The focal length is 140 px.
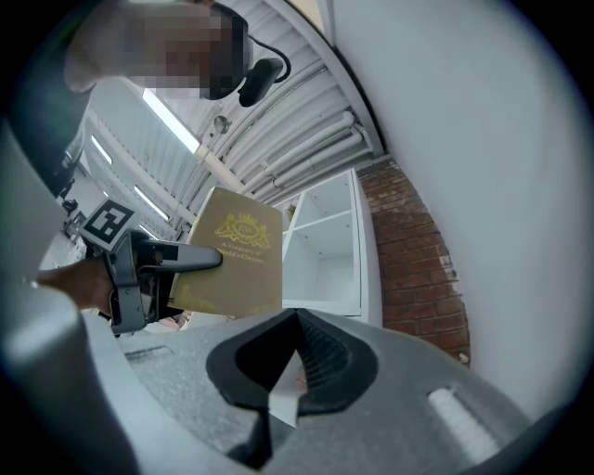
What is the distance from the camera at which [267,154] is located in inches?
66.18

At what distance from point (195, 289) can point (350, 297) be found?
53.5cm

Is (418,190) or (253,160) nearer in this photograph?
(418,190)

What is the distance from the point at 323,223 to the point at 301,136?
1441 mm

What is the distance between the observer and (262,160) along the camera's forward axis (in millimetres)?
1754

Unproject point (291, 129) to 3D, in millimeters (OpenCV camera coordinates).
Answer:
(-70, -1227, 1387)

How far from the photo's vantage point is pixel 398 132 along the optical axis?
25.36 inches

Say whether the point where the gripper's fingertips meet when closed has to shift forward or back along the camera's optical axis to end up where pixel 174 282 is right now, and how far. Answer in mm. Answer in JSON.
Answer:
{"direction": "forward", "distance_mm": 31}

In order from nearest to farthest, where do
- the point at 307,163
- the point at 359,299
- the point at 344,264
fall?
the point at 359,299, the point at 344,264, the point at 307,163

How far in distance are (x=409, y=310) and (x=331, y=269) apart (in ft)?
1.23

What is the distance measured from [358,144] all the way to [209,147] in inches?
78.38

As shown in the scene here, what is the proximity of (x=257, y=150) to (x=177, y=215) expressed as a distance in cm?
335.6

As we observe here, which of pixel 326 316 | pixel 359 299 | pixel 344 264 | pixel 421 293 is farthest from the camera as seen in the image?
pixel 344 264

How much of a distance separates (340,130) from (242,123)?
3.855 ft

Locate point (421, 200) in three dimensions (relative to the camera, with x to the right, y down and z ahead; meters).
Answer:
(0.725, -0.205, 0.652)

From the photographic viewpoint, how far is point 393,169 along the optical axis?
0.98 metres

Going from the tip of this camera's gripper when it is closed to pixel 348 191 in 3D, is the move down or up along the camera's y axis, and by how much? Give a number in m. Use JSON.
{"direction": "up", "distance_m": 0.297}

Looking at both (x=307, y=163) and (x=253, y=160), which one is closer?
(x=307, y=163)

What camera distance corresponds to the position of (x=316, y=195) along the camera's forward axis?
79.8 centimetres

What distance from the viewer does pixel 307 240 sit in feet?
2.08

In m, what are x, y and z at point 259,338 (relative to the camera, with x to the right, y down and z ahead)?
(-0.022, 0.058, 0.067)

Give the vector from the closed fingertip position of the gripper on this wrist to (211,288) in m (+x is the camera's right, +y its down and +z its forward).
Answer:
(-0.106, 0.017, 0.053)

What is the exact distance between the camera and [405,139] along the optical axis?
0.60 m

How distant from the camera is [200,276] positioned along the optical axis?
0.517 feet

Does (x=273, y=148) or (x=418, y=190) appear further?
(x=273, y=148)

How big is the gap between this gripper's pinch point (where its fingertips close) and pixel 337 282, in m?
0.54

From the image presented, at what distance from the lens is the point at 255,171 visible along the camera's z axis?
75.51 inches
